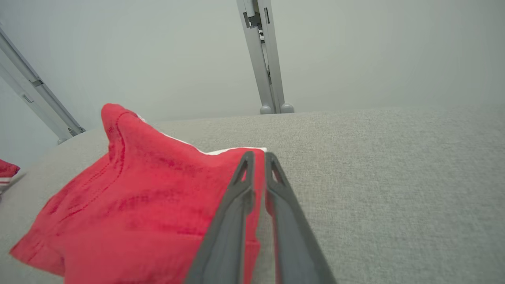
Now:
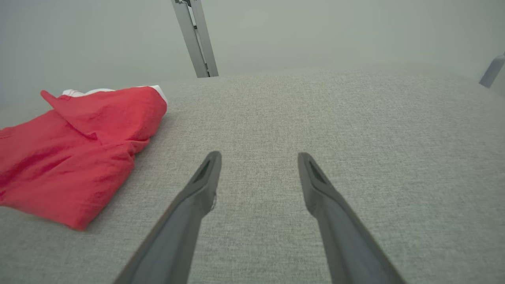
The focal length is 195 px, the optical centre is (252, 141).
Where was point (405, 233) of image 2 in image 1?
out of view
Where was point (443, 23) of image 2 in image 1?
out of view
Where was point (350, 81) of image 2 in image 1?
out of view
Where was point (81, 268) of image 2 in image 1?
out of view
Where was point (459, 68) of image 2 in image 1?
out of view
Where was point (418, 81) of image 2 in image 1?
out of view
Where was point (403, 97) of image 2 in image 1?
out of view
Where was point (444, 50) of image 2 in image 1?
out of view
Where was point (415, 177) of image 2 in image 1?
out of view
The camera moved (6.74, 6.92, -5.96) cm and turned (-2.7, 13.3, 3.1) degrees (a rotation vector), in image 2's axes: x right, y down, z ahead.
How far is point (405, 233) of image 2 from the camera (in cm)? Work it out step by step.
Same point in image 1: out of view, so can't triangulate
Depth by eye ≈ 12.8 cm
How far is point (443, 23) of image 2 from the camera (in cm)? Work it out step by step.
Same point in image 1: out of view, so can't triangulate
Depth by eye ≈ 52.9 cm
